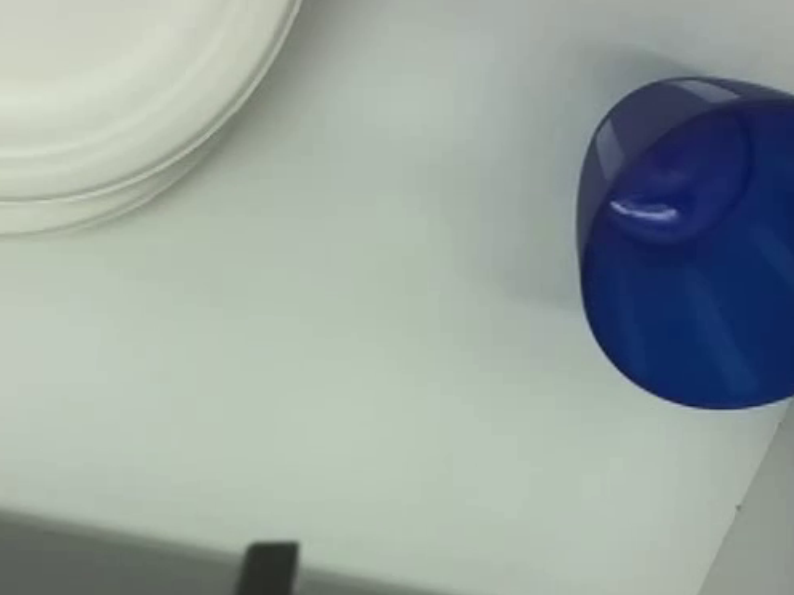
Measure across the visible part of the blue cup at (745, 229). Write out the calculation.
Actual span ≈ 8.0 cm
Opposite edges: (745, 83), (745, 408)
Apparent span = 408 - 83 = 325 px
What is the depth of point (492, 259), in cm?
35.6
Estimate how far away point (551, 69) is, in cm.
32.7
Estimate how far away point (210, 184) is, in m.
0.34
